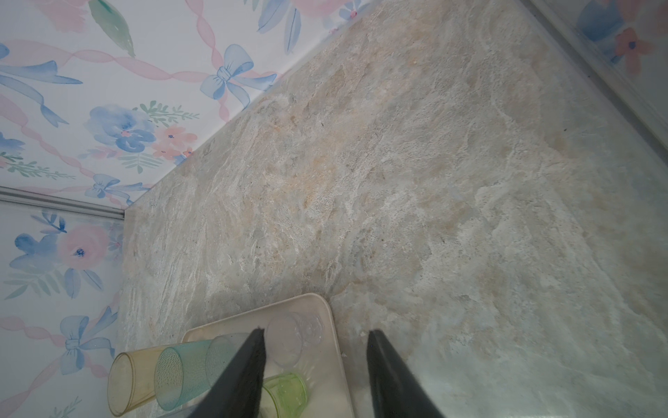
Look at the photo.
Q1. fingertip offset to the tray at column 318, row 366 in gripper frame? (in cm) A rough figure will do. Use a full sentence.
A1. The fingertips will meet the tray after a gripper-frame move of 0 cm left, 28 cm down and 16 cm forward.

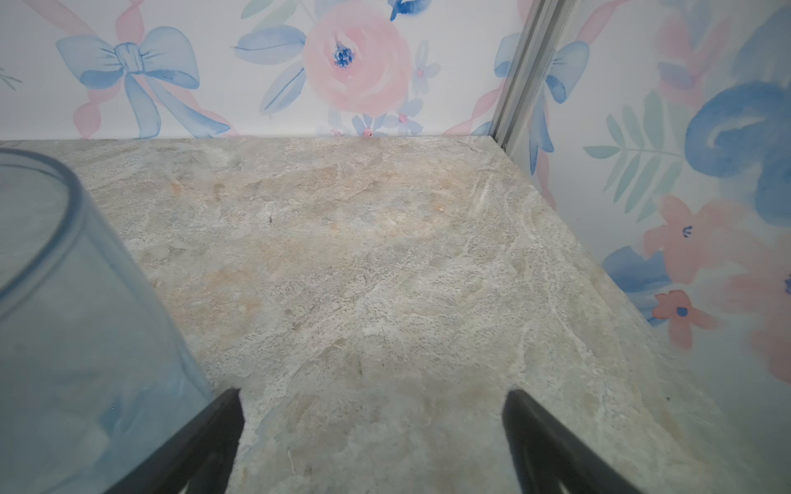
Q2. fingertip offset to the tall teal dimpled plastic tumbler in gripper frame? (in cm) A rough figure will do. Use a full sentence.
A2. The fingertips will meet the tall teal dimpled plastic tumbler after a gripper-frame move of 7 cm left, 5 cm up and 1 cm back.

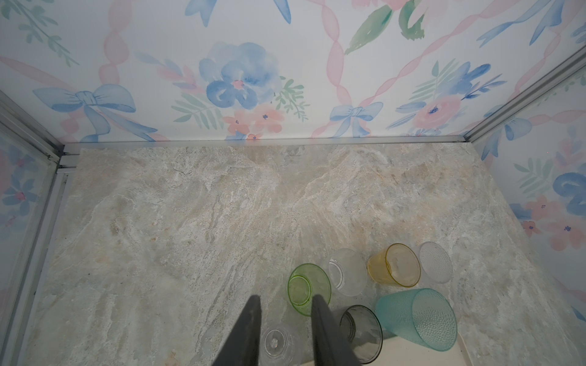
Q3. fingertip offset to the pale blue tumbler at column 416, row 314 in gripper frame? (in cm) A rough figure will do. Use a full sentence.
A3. The fingertips will meet the pale blue tumbler at column 416, row 314 after a gripper-frame move of 20 cm right, 22 cm down and 14 cm forward.

